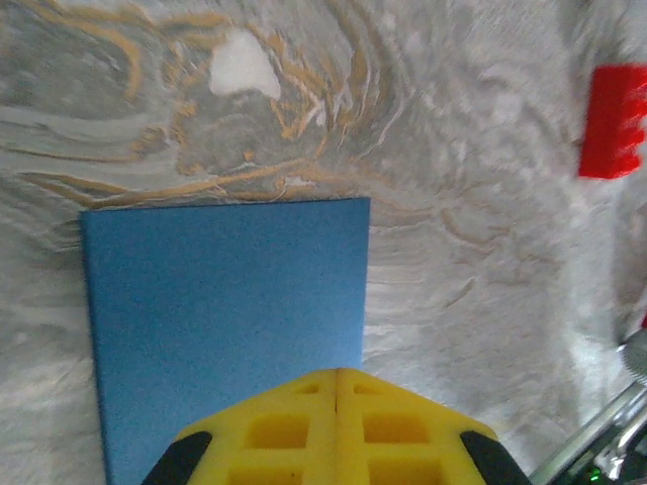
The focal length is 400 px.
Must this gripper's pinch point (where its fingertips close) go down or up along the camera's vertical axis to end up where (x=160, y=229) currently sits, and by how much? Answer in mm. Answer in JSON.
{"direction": "up", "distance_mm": 39}

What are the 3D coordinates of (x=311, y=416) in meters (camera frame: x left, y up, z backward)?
(0.003, -0.030, -0.069)

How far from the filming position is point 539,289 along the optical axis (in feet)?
0.834

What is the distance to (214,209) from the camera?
0.369 ft

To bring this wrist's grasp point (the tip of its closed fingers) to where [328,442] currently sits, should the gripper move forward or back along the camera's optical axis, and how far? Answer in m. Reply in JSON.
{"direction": "back", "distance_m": 0.032}

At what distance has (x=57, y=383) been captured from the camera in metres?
0.102

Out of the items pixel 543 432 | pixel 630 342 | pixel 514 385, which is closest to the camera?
pixel 514 385

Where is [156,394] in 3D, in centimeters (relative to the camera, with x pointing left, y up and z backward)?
(5.0, -4.4, -11.5)

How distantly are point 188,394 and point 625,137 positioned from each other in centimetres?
26.0

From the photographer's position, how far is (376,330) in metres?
0.171

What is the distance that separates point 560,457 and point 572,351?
128 mm

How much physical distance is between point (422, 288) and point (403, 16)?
111mm

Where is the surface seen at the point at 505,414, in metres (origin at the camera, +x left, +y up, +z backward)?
(-0.123, -0.119, -0.273)

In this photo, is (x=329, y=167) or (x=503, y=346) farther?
(x=503, y=346)

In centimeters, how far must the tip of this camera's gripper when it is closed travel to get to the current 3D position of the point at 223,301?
4.6

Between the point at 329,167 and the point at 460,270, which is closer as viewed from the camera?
the point at 329,167

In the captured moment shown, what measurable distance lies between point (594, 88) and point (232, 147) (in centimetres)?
22.3

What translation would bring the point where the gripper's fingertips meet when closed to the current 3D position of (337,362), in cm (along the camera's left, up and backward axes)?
(-0.2, -1.2, -6.3)

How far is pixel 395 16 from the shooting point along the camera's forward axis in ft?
0.447

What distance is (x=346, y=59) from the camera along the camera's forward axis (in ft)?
0.424

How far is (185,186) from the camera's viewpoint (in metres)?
0.109

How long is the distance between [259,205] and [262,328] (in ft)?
0.134

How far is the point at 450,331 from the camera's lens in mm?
205

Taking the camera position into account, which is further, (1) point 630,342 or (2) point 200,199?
(1) point 630,342

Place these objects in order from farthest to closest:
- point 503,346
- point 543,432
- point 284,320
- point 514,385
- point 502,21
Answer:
point 543,432 → point 514,385 → point 503,346 → point 502,21 → point 284,320

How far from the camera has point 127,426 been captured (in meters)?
0.113

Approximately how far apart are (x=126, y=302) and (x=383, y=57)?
11.3cm
